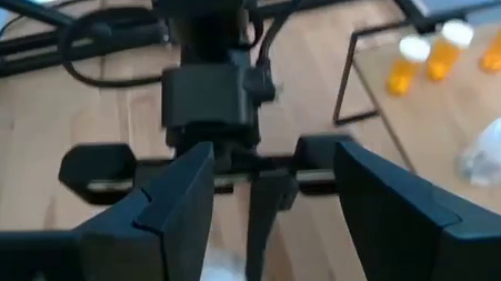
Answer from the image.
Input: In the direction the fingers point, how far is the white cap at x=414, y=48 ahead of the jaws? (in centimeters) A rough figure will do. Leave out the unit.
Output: 22
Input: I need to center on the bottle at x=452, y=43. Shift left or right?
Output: right
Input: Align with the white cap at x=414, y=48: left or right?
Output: right
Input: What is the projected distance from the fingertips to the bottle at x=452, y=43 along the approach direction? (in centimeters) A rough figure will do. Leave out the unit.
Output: 23
